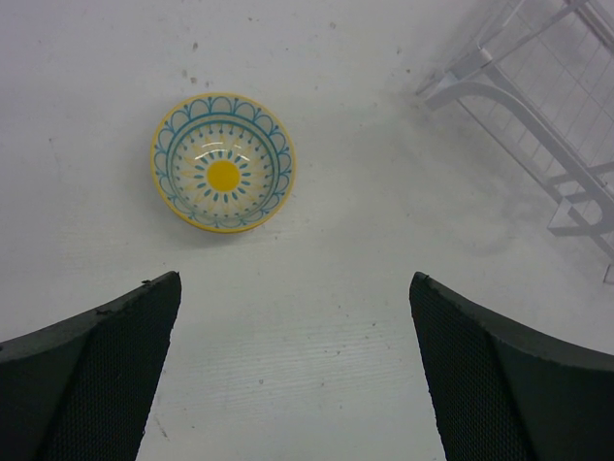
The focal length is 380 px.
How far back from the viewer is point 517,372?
71 millimetres

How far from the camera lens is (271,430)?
37.2 centimetres

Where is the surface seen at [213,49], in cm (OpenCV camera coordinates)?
(-9.8, -19.1, 39.8)

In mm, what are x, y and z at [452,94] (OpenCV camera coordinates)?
(159, -148, 410)

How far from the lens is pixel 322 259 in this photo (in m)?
0.409

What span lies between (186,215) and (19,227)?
0.153m

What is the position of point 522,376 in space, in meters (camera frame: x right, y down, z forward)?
(0.040, 0.027, 0.070)

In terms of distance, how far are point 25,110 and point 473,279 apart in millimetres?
507

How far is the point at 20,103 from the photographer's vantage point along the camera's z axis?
337mm

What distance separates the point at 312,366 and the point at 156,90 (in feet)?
1.051

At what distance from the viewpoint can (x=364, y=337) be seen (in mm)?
413

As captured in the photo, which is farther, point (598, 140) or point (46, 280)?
point (598, 140)

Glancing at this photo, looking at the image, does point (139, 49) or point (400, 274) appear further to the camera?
point (400, 274)

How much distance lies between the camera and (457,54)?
0.500 m

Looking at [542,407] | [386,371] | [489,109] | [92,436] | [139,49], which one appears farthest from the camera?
[489,109]

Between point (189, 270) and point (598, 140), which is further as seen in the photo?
point (598, 140)

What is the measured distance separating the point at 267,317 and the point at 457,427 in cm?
29.6

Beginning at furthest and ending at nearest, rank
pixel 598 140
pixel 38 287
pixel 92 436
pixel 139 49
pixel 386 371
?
pixel 598 140
pixel 386 371
pixel 139 49
pixel 38 287
pixel 92 436

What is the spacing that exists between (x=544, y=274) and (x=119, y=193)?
0.530 metres

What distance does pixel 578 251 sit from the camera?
530 mm

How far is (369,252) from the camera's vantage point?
0.427m

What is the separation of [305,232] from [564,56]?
19.69 inches

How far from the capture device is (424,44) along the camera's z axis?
1.592 ft
